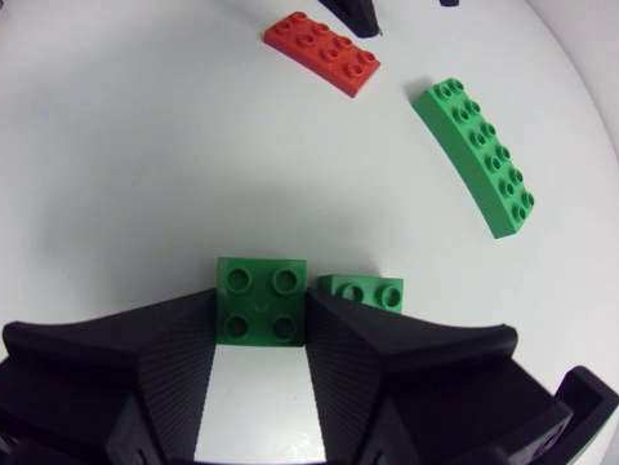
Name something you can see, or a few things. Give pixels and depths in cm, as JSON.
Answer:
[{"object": "square green brick", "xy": [259, 300], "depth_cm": 9.9}]

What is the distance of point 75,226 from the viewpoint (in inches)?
4.11

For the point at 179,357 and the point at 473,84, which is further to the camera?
the point at 473,84

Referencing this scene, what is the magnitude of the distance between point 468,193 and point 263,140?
121 millimetres

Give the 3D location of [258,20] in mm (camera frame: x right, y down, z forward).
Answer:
(-27, -134, 148)

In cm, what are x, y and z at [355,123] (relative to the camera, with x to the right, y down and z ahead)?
(2.5, -5.7, 14.6)

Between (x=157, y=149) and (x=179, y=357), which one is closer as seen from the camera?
(x=179, y=357)

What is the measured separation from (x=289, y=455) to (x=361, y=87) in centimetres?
19.5

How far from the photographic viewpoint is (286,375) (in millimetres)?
116

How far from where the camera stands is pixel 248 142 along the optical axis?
13.1 cm

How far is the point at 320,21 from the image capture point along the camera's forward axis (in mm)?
159

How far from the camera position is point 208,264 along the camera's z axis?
117 millimetres

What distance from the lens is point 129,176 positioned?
11.5 centimetres

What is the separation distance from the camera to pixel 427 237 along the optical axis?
143mm

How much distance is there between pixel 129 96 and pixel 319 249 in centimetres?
12.6

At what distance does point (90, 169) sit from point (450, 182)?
0.628 feet

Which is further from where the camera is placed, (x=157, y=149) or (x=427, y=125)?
(x=427, y=125)

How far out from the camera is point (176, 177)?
0.394ft
